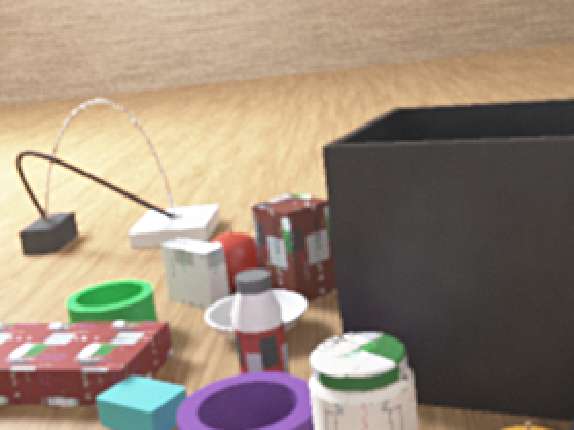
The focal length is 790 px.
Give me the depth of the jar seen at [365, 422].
51.4 cm.
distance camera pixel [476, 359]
63.1 cm.
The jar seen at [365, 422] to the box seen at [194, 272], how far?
44.7 cm.
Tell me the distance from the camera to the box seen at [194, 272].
92.6 cm.
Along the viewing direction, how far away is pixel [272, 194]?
146.5 cm.
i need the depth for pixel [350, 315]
66.7 cm.
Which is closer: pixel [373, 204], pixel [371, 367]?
Pixel [371, 367].
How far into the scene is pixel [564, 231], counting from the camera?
57.4 cm.
